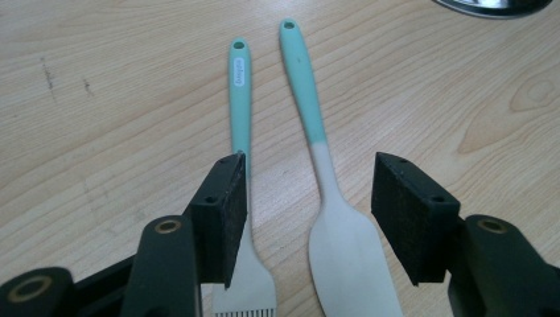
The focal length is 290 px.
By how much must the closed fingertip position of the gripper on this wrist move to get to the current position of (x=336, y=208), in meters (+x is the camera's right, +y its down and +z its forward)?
(0.022, 0.021, 0.051)

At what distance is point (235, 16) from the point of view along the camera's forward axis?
8.78 inches

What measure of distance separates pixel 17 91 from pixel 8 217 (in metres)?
0.09

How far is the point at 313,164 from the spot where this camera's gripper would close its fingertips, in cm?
6.4

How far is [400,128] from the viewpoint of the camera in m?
0.19

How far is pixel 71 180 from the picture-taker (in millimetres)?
167

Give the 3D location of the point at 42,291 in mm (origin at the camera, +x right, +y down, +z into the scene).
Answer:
(-42, 23, 50)

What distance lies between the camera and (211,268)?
76mm

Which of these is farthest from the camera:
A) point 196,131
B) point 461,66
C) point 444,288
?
point 461,66

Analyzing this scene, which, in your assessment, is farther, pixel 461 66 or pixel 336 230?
pixel 461 66

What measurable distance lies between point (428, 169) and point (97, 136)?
8.21 inches

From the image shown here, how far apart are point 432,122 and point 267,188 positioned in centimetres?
12.0

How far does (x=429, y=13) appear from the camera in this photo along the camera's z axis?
23.2 cm

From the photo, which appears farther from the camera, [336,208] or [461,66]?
[461,66]

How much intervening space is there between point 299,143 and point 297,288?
84 mm

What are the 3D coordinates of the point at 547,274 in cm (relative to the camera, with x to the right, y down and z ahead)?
(4.9, 2.1, 5.2)

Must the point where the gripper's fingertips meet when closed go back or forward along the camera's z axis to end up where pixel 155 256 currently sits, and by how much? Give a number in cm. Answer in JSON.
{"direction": "back", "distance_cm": 5.5}

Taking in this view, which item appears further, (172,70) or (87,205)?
(172,70)

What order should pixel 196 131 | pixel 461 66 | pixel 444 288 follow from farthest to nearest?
pixel 461 66 > pixel 196 131 > pixel 444 288

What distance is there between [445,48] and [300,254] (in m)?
0.19

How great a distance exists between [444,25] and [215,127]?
19.8cm

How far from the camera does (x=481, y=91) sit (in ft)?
0.67

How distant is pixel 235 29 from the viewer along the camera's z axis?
0.22 metres

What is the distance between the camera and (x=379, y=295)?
146mm

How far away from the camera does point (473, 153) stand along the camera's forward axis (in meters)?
0.18

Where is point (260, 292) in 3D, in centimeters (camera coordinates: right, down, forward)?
(-1.0, 6.6, 14.1)

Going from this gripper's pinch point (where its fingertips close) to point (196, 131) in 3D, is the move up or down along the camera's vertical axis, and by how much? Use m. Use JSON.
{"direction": "up", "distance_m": 0.025}
